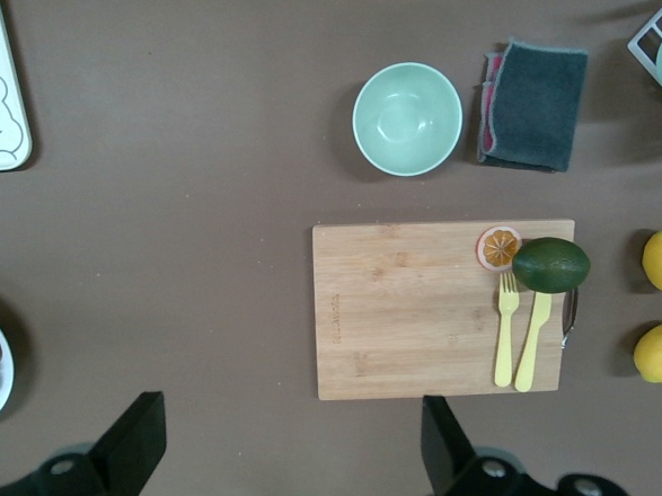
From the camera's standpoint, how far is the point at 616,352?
599mm

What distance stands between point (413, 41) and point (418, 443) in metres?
0.536

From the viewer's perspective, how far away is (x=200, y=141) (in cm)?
52.6

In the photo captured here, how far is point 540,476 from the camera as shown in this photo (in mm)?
641

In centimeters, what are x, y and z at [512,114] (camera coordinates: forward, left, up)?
(50.5, -21.0, 15.5)

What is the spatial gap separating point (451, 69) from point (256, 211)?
0.290 m

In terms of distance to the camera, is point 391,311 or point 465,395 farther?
point 465,395

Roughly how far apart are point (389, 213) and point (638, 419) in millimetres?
472

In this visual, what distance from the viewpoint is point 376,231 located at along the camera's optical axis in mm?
542

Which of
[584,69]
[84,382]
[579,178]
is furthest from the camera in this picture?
[84,382]

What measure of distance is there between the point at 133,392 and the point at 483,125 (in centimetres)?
57.3

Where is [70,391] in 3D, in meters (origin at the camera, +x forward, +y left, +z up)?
(0.595, 0.360, -0.199)

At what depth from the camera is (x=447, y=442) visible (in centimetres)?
11.7

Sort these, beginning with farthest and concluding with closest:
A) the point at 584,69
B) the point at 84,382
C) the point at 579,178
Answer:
1. the point at 84,382
2. the point at 579,178
3. the point at 584,69

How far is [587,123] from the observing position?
532 mm

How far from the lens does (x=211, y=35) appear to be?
50.0 cm

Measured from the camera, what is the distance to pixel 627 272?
57.4 cm

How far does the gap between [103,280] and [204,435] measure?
0.848 feet

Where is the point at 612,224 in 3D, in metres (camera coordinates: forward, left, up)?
(0.560, -0.363, 0.030)

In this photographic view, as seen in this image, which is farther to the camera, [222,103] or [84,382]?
[84,382]

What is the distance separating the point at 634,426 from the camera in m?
0.626

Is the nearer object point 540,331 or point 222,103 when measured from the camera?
point 222,103

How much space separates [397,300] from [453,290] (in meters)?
0.073
